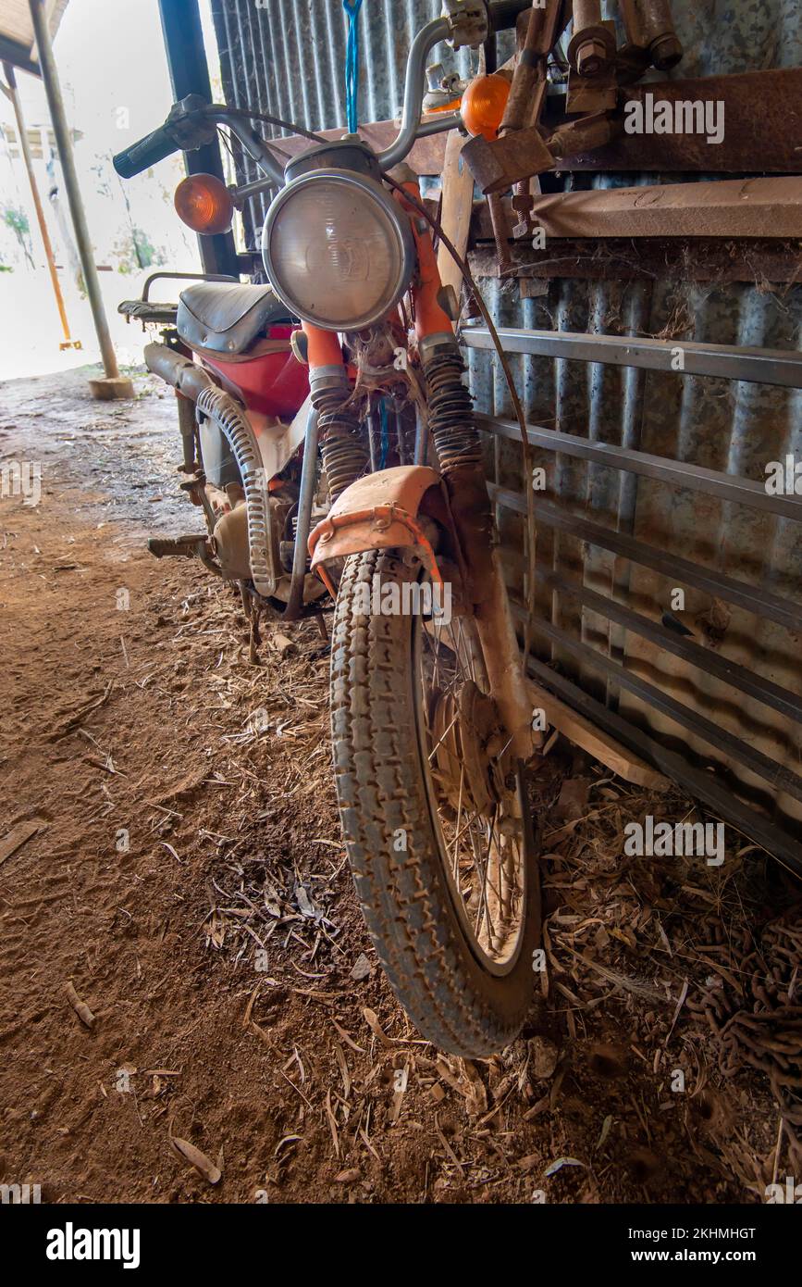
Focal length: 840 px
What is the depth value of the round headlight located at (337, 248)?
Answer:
36.6 inches.
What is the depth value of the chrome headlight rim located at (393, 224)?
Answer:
35.8 inches.
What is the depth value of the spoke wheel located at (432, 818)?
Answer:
33.2 inches.
